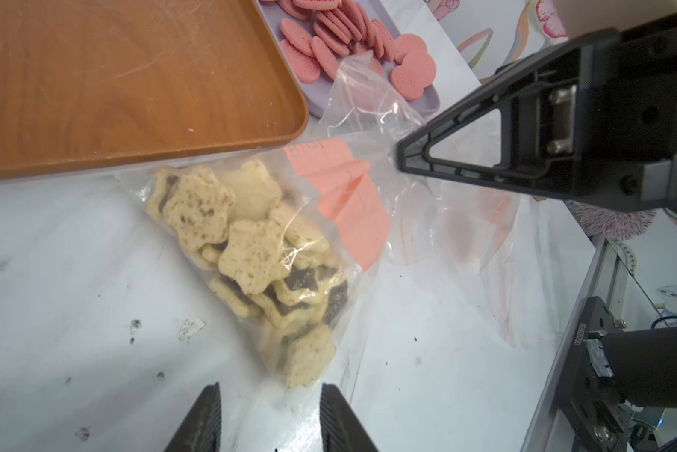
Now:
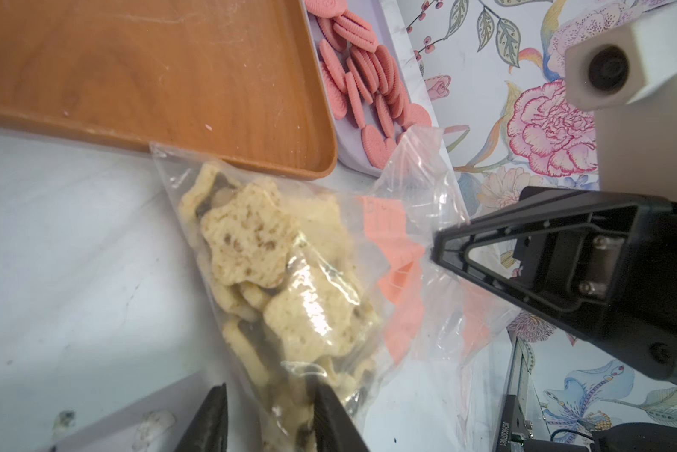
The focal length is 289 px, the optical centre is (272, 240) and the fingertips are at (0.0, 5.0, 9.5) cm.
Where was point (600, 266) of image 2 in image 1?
[562, 121]
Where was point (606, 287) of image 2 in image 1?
[572, 140]
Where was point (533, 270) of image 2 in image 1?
[508, 148]
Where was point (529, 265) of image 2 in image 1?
[504, 144]
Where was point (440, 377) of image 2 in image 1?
[472, 285]
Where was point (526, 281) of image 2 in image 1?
[505, 162]
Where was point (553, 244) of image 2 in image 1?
[517, 115]
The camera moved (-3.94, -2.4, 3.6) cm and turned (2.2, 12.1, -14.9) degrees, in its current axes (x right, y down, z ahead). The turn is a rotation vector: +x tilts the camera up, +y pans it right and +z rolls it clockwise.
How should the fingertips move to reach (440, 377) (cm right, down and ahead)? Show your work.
In image 1: (472, 285)
Lens distortion: small
Corrected for the turn = (472, 285) rotated by (-2.2, -12.1, 14.9) degrees = (377, 329)
Shift in x = 377 − 440 = -63 px
Pixels from centre = 377 − 272 = 105 px
Depth = (focal length × move right − pixels from centre × move ahead) / shift = (289 × (-3.94) − 105 × 3.6) / (-63) = (-1138.66 − 378) / (-63) = -1516.66 / (-63) = 24.1 cm
Right of the camera ≈ 14.1 cm
Down from the camera ≈ 10.8 cm
Offset = (right, down, depth) − fingertips = (14.1, 10.8, 24.1) − (0.0, 5.0, 9.5) = (14.1, 5.8, 14.6) cm
Would the fingertips close on that exact spot? no
